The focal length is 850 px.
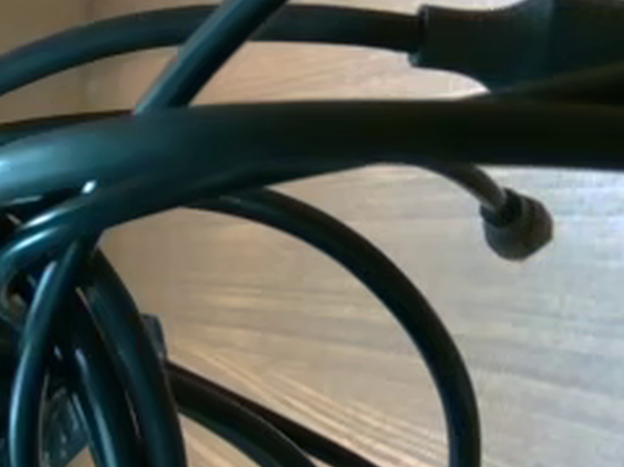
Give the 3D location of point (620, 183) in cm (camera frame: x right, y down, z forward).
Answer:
(10.8, -1.6, 32.9)

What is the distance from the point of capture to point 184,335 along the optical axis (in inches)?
24.80

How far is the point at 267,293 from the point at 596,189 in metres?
0.241

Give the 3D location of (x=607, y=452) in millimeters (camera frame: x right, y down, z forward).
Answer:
(106, 81, 323)

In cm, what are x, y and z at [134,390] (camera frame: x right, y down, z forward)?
(-2.0, 1.8, 9.2)

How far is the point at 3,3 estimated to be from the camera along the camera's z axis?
0.814 metres

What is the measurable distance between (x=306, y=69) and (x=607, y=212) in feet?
0.743

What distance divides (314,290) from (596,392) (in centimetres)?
19.0

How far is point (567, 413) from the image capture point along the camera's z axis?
338 millimetres

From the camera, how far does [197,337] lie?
2.008 feet

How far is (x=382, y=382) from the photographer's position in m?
0.432

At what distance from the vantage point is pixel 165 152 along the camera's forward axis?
0.252 ft

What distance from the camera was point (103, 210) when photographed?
8.2 centimetres

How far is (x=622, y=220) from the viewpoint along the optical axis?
327mm

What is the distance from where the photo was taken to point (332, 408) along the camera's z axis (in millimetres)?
465

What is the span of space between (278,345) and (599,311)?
0.226m
